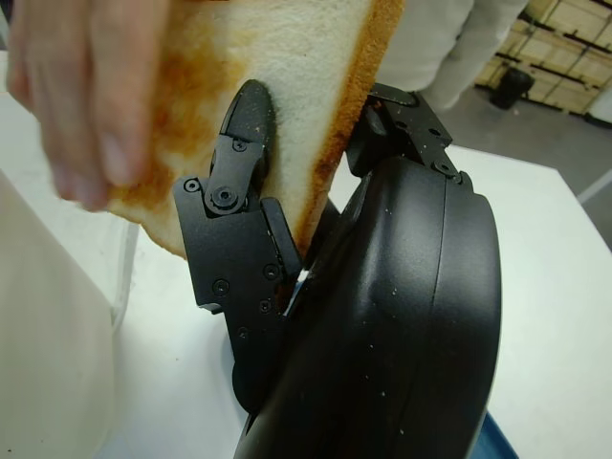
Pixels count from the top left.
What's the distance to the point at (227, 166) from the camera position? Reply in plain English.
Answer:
The point at (227, 166) lies at roughly 0.079 metres from the camera.
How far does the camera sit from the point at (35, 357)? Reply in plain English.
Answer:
The z-distance from the camera to the point at (35, 357) is 0.117 metres.
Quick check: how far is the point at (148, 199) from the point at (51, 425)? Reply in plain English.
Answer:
The 3D distance between the point at (148, 199) and the point at (51, 425) comes to 0.112 metres.
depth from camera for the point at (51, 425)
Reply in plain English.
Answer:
The estimated depth of the point at (51, 425) from the camera is 0.125 metres.
